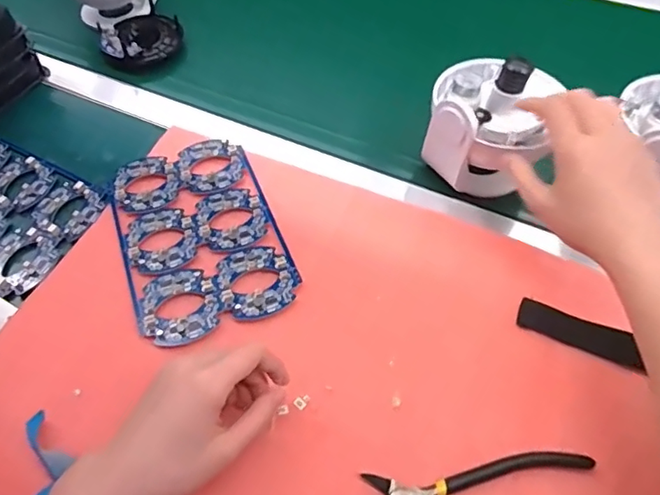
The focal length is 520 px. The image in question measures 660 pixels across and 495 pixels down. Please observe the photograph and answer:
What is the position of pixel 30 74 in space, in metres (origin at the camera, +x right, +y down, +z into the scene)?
(-0.354, -0.205, 0.570)

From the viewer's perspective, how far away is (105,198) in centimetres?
48.3

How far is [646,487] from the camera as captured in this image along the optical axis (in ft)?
1.21

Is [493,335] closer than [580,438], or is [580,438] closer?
[580,438]

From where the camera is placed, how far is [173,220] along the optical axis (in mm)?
464

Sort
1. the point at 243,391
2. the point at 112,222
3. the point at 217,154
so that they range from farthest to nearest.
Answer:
the point at 217,154 > the point at 112,222 > the point at 243,391

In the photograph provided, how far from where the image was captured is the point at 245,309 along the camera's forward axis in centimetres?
42.1

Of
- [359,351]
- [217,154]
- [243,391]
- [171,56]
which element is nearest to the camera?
[243,391]

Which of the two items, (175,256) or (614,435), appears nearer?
(614,435)

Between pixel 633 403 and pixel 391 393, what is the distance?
6.33 inches

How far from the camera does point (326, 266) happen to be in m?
0.45

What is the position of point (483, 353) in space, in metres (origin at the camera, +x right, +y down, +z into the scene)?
(0.114, 0.080, 0.423)

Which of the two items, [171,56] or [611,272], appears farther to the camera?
[171,56]

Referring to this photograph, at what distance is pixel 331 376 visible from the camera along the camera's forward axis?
15.81 inches

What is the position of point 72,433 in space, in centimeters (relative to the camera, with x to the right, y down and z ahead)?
(-18.6, 13.4, 35.8)

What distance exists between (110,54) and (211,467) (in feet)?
1.60

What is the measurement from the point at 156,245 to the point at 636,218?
361mm

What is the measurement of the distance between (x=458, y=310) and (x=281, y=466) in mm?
184

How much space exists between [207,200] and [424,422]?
262mm

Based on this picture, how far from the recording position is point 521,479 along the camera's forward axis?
374 millimetres

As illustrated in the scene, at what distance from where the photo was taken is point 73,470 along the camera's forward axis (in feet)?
1.01

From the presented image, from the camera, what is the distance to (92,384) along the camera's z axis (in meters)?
0.38

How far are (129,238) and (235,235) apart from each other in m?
0.10
